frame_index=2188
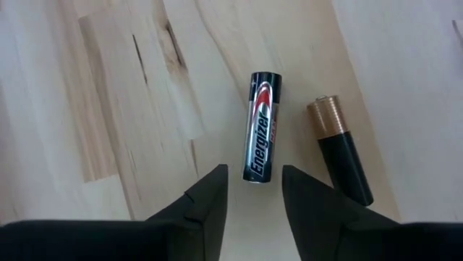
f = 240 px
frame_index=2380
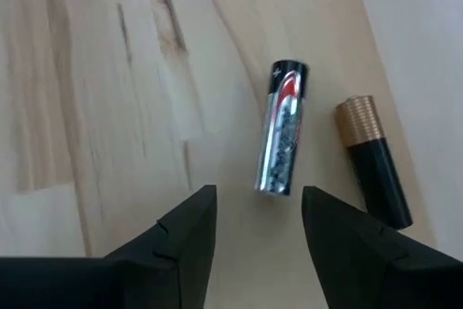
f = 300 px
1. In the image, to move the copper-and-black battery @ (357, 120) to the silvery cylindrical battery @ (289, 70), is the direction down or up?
up
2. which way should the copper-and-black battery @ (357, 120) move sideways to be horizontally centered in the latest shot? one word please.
left
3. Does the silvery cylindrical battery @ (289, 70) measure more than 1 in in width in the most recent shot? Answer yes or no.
no
